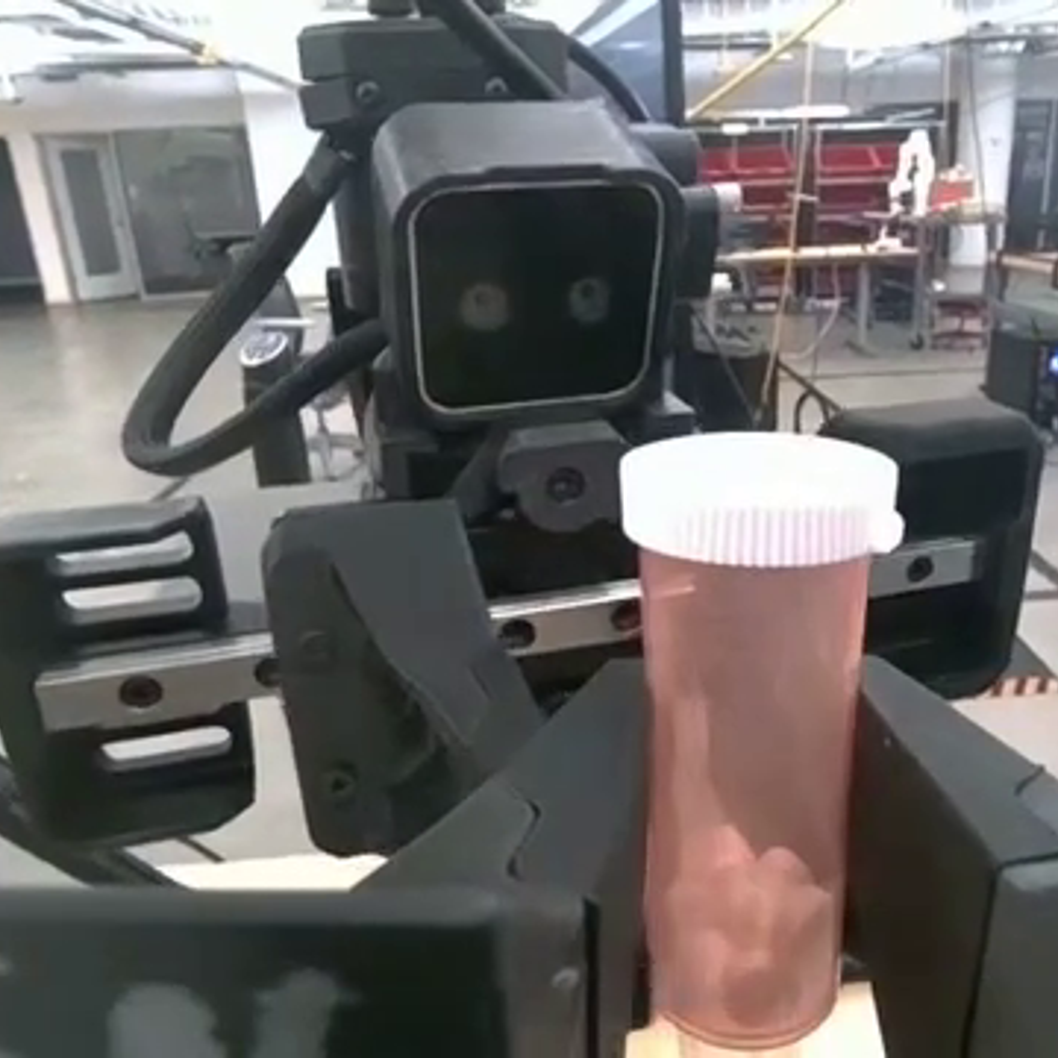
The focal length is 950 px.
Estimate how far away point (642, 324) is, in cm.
17.1
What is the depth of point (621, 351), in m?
0.173
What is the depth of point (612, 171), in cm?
15.7
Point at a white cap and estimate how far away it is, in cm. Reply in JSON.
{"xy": [768, 501], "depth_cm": 8.7}
